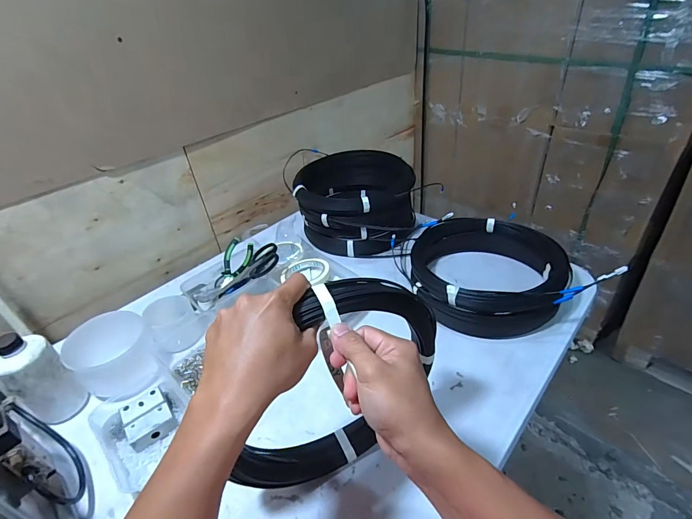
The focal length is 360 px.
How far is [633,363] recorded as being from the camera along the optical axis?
1343 mm

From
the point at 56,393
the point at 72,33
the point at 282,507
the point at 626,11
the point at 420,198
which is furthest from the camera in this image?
the point at 420,198

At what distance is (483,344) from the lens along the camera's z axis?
24.98 inches

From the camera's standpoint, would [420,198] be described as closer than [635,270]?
No

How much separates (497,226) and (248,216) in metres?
0.70

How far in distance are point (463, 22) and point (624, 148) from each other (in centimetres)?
63.6

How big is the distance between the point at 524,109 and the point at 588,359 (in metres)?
0.97

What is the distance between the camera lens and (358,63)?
3.850 ft

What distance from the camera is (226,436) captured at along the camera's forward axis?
0.26m

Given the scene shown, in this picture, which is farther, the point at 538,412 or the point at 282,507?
the point at 538,412

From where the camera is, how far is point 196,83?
86.0 cm

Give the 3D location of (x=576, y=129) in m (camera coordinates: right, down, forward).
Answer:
(0.707, -0.400, 1.105)

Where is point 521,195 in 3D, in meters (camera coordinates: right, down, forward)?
(0.644, -0.234, 1.326)

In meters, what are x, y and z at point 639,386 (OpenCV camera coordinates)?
(1.037, 0.450, 1.276)

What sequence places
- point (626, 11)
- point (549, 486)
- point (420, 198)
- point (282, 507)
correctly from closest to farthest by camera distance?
point (282, 507)
point (626, 11)
point (549, 486)
point (420, 198)

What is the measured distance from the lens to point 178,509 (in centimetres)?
23.5

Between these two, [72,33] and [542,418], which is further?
[542,418]

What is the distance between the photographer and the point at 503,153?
4.275 ft

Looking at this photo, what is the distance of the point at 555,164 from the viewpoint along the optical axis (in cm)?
120.4

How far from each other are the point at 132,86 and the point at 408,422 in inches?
33.48

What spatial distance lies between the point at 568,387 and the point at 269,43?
57.57 inches

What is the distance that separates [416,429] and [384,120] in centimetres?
130.6

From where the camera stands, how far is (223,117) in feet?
3.07
